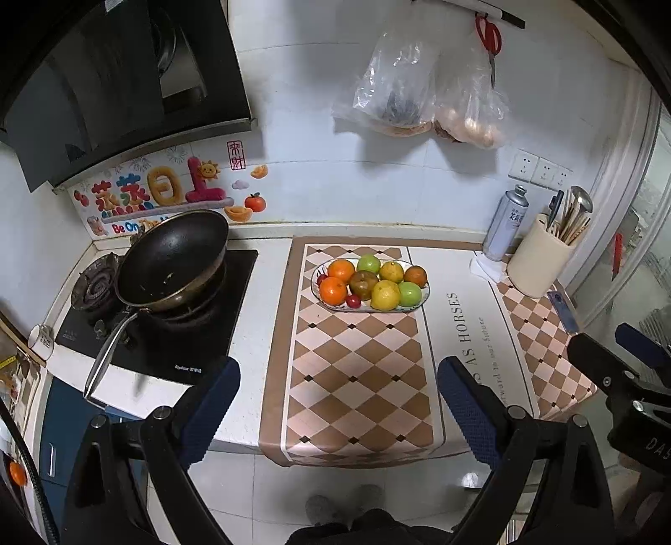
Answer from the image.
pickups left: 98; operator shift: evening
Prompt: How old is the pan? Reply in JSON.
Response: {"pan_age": null, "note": "can't tell from the photo"}

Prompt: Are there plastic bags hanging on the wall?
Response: Yes, there are.

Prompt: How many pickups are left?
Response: There are 98 pickups left.

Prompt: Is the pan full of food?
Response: No, the pan is empty.

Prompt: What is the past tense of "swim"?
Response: Swam

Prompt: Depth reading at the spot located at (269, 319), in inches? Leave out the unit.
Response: 21.6

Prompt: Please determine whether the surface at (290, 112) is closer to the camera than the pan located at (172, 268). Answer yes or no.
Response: yes

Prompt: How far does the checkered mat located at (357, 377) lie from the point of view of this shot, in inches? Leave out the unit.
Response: 18.2

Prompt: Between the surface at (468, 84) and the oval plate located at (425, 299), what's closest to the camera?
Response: surface at (468, 84)

